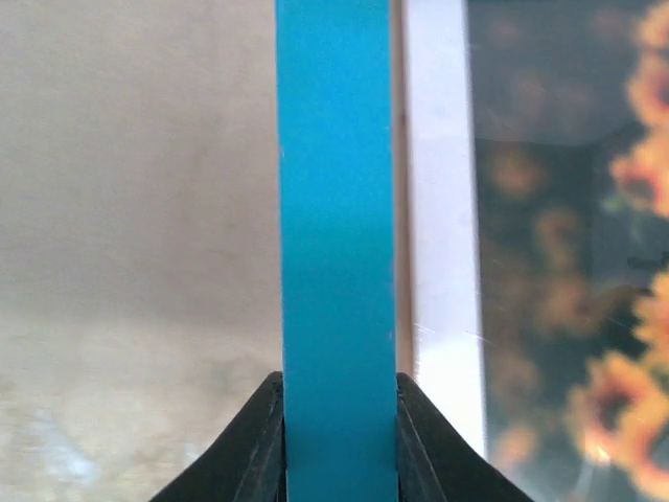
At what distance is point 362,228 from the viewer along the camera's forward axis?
0.07m

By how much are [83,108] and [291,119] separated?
0.14m

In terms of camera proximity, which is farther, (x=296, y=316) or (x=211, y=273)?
(x=211, y=273)

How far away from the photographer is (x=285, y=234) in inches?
2.84

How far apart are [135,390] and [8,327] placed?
2.25 inches

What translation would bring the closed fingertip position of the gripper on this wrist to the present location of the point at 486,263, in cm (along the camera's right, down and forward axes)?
(5.8, -3.0, 6.6)

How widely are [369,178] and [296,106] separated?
0.02 m

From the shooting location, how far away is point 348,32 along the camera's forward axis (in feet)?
0.24

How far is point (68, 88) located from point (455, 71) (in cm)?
16.2

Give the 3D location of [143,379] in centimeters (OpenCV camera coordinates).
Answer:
(-7.6, 5.0, 16.1)

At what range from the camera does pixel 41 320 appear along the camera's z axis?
0.532ft

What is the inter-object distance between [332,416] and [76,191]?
151 mm

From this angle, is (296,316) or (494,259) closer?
(296,316)

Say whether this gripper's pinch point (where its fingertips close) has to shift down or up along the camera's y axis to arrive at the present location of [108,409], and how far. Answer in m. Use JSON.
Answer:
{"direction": "down", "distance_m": 0.028}

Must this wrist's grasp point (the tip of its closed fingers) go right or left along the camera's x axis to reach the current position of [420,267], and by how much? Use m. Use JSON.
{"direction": "right", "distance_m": 0.032}

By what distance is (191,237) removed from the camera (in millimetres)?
166

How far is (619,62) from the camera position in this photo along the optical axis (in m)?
0.17

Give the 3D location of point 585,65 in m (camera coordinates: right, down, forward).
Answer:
(0.104, -0.078, 0.168)

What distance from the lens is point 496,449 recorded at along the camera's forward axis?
0.16 meters

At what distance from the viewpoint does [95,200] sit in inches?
6.55

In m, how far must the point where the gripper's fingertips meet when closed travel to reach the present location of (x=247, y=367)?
0.08

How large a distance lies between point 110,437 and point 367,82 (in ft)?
0.54

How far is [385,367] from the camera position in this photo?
0.241 feet

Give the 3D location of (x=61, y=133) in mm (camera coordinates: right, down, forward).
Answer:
(-115, -50, 168)
